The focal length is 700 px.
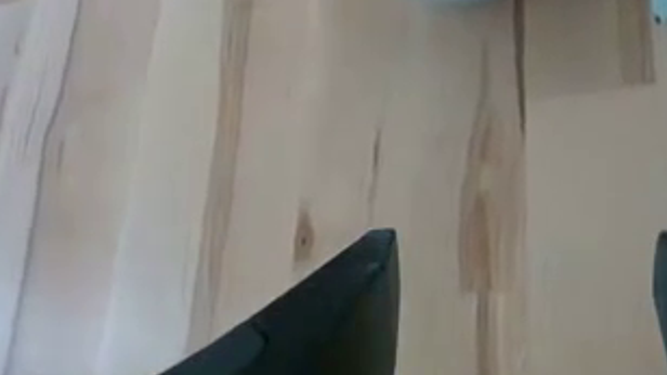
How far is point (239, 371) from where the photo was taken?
0.07 metres

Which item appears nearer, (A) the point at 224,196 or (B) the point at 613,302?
(B) the point at 613,302

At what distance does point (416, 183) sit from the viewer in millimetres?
244

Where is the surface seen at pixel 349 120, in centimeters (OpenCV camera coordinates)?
(0.7, -2.5, 26.6)

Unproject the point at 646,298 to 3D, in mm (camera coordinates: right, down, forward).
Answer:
(90, 33, 193)

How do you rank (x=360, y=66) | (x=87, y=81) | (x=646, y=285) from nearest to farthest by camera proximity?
(x=646, y=285), (x=360, y=66), (x=87, y=81)

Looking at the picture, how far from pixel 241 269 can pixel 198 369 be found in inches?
8.10

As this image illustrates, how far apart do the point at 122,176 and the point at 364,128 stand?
0.383 feet

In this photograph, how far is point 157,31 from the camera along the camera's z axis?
336mm

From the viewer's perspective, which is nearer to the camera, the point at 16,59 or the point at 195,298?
the point at 195,298

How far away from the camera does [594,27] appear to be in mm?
224

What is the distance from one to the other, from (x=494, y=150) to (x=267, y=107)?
3.94 inches

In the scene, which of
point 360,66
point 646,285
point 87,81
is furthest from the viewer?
point 87,81

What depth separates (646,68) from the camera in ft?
0.69

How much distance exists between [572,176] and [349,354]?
156 millimetres

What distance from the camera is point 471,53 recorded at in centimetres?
24.6

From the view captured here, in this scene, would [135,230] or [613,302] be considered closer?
[613,302]

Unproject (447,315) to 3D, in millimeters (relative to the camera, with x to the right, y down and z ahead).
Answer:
(37, 41, 225)

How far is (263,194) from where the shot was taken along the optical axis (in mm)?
278

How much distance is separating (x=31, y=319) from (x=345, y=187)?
15.3 cm

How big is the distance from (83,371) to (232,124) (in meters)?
0.11

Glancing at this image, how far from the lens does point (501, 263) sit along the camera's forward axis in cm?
22.0

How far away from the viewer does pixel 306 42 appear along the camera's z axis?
0.944ft
